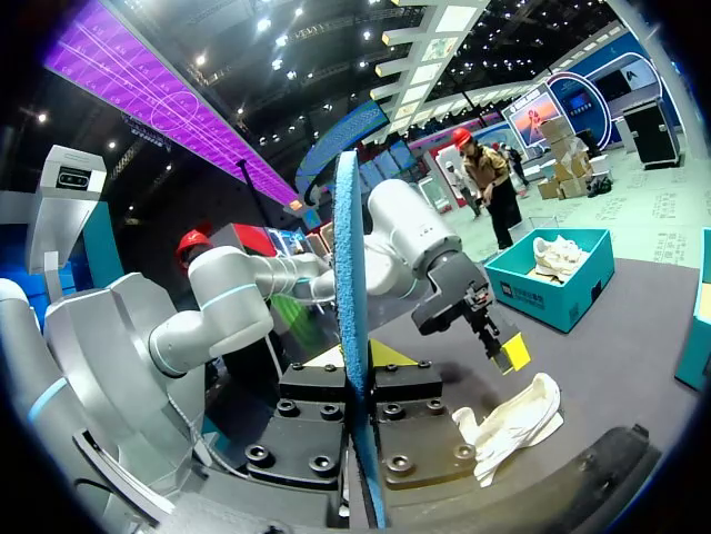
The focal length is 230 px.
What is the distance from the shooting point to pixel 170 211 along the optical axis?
17.855 ft

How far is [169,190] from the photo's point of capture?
17.632ft

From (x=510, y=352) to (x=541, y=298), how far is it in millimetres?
405

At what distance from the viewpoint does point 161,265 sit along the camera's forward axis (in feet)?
16.582

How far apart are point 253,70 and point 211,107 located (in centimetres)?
146.1

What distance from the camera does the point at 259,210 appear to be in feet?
22.428

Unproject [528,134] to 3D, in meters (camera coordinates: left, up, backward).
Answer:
(-5.473, 3.975, -5.479)

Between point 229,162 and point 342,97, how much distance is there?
4218 mm

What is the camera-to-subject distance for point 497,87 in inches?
249.08

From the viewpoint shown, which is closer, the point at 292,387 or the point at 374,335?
the point at 292,387

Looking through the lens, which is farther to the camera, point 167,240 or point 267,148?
point 267,148

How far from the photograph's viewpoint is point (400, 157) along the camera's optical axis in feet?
25.112

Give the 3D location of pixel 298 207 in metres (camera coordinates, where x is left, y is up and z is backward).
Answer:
(2.104, 1.631, -7.645)

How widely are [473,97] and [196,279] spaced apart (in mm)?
10206

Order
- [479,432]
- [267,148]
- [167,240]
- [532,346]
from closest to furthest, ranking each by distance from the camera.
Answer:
[479,432] → [532,346] → [167,240] → [267,148]

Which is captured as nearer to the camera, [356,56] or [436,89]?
[356,56]

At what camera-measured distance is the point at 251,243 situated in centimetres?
538.4

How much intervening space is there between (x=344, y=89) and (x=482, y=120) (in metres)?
5.505

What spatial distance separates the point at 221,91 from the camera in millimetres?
3926

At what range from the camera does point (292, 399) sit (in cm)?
7.6

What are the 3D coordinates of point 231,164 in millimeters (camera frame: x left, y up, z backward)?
(4316, 3066, -6608)

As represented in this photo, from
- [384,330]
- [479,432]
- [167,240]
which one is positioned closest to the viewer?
[479,432]

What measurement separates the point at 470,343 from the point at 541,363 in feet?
0.857
